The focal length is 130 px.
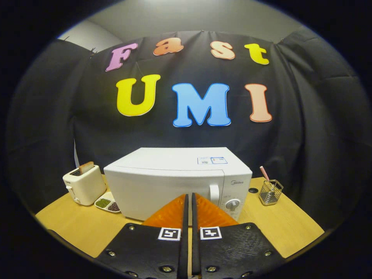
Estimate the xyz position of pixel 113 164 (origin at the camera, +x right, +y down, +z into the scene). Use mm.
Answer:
(-210, 78, 315)

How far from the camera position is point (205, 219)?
0.085 meters

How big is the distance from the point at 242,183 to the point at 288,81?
0.868 m

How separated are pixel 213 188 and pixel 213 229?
0.628 feet

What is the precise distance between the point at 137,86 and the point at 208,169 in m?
0.733

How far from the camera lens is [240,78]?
0.662m

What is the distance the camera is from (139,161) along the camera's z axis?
0.347m

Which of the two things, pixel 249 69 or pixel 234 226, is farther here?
pixel 249 69

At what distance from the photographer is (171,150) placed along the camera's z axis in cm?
47.1

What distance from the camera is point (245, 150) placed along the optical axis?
0.694 metres

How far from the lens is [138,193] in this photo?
0.906 ft

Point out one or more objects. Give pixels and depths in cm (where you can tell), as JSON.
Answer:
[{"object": "small white divided dish", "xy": [107, 203], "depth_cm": 40.2}, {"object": "cream toaster", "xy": [83, 184]}, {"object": "door handle", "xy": [214, 195], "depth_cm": 23.1}, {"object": "wooden table", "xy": [288, 228]}, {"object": "wire holder", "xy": [271, 192]}, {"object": "round knob", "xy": [233, 205], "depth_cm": 25.4}]

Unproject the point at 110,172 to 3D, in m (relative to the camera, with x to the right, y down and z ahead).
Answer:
(-0.194, 0.095, 0.273)

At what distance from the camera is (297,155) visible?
1.828ft

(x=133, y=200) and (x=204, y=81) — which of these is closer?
(x=133, y=200)

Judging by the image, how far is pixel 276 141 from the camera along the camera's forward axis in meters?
0.652

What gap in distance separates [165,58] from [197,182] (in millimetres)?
862

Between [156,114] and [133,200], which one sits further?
[156,114]
